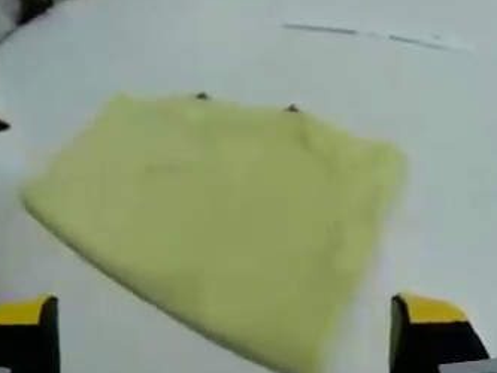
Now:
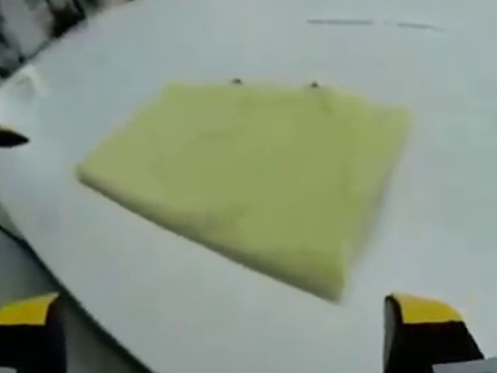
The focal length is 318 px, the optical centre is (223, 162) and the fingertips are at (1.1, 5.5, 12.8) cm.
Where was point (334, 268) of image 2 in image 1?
[314, 346]
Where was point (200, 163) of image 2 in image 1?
[156, 202]
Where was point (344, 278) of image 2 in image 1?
[326, 356]
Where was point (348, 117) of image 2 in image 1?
[330, 151]
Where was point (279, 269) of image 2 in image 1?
[249, 345]
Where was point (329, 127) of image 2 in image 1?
[308, 165]
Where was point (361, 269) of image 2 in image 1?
[347, 342]
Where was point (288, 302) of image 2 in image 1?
out of view
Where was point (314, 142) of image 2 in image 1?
[290, 185]
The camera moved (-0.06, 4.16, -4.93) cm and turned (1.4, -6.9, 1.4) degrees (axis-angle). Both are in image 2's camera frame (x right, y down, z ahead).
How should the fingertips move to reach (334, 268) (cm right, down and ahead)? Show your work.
In image 1: (314, 346)
Lens distortion: too large to triangulate
Estimated depth ≈ 19.1 cm
Right of the camera ≈ 7.2 cm
Down from the camera ≈ 6.9 cm
From the fingertips = (right, down, depth) − fingertips = (7.2, 6.9, 19.1) − (1.1, 5.5, 12.8) = (6.1, 1.4, 6.3) cm
Between the fingers? no
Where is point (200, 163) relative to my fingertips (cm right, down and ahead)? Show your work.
In image 1: (156, 202)
Lens distortion: small
With the camera's turn undone = (156, 202) rotated by (-1.4, 6.9, -1.4) degrees = (196, 210)
Parallax in y = 210 − 163 = 47 px
Pixels from centre = 210 − 162 = 48 px
Depth = (focal length × move down − pixels from centre × move ahead) / parallax = (318 × 4.16 − 48 × (-4.93)) / 47 = (1322.88 − (-236.64)) / 47 = 1559.52 / 47 = 33.2 cm
Right of the camera = (x − centre x) × depth / focal length = (200 − 223) × 33.2 / 318 = -2.4 cm
Down from the camera = (y − centre y) × depth / focal length = (163 − 162) × 33.2 / 318 = 0.1 cm
From the fingertips = (right, down, depth) − fingertips = (-2.4, 0.1, 33.2) − (1.1, 5.5, 12.8) = (-3.5, -5.4, 20.4) cm
Between the fingers? no
